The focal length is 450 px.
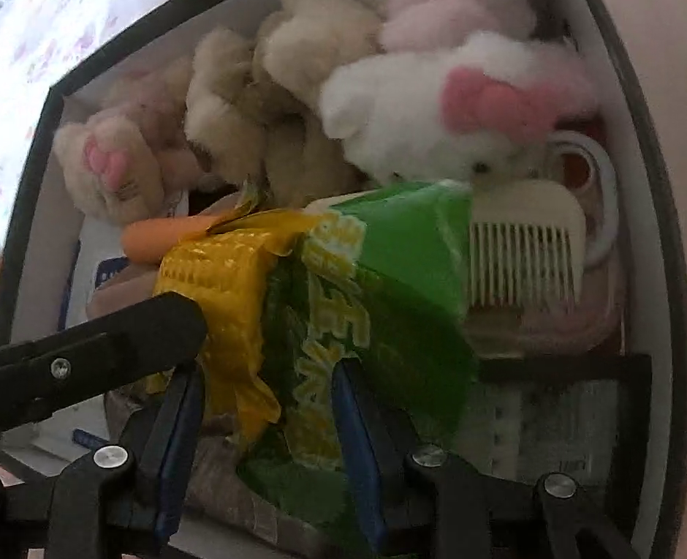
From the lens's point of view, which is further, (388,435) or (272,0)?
(272,0)

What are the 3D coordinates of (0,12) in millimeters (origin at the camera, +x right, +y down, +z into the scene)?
(-1071, -864, 943)

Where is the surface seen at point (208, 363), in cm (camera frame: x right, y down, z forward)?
(-3.7, 2.4, 12.0)

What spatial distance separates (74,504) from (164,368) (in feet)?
0.162

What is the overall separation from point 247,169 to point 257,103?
3.0cm

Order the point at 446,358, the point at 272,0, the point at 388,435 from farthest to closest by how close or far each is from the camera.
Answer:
1. the point at 272,0
2. the point at 446,358
3. the point at 388,435

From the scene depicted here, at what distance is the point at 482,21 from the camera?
0.121 m

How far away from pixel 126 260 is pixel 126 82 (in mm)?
107

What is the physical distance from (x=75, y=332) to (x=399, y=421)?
8.0 cm

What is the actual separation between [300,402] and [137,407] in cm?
9.8

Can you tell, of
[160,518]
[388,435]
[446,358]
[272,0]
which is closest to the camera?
[160,518]

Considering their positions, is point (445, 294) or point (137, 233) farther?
point (137, 233)

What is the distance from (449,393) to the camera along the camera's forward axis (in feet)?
0.365

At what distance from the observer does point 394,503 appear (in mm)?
72

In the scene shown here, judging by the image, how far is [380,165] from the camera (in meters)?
0.135

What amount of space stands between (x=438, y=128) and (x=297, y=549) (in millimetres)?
133

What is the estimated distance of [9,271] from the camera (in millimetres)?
207

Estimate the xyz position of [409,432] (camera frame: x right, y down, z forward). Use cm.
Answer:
(1.4, 3.1, 8.9)

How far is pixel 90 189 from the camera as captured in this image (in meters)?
0.195

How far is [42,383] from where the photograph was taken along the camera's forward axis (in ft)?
0.270

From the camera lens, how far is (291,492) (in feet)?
0.384

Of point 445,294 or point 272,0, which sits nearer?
point 445,294

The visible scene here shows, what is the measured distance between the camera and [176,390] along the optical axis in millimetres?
97
